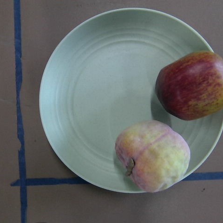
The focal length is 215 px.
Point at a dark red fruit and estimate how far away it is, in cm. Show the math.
Location: (195, 86)
Opposite edges: (185, 55), (213, 113)
Size in pixels = √((213 − 185)² + (113 − 55)²) = 64 px
True size ≈ 6.8 cm
Depth = focal length × true size / size in pixels = 215 × 6.8 / 64 = 22.8 cm
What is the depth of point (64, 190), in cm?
30.0
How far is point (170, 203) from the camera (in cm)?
28.8
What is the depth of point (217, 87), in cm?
21.1
